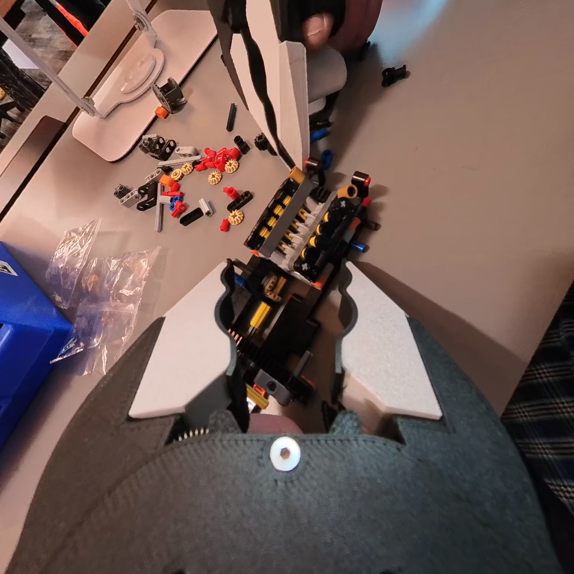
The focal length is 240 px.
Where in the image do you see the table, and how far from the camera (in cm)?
(450, 155), 14.9 cm

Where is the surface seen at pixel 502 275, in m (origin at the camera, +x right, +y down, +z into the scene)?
(0.110, -0.006, 0.122)

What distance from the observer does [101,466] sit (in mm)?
51

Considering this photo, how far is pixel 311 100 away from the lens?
0.499 feet

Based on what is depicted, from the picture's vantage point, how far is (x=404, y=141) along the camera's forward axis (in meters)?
0.16

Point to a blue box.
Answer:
[28, 310]

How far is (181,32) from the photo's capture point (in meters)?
0.31

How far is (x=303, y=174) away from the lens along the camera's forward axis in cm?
14.5

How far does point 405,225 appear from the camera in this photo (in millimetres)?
147

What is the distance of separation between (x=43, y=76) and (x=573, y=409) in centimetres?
463.0

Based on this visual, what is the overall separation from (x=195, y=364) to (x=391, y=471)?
0.06 metres

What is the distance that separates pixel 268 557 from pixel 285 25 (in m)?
0.19

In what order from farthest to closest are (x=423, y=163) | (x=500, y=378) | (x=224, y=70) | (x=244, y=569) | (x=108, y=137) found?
(x=108, y=137)
(x=224, y=70)
(x=423, y=163)
(x=500, y=378)
(x=244, y=569)

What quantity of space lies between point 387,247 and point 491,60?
0.14 metres

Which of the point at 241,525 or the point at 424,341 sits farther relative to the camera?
the point at 424,341

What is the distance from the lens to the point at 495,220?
0.13 m

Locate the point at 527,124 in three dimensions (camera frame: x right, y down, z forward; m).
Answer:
(0.138, -0.093, 0.138)

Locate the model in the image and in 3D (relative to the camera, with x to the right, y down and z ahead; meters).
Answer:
(305,236), at (0.011, -0.029, 0.139)

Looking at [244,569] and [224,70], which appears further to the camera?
[224,70]

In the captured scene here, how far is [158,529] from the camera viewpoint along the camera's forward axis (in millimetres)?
40
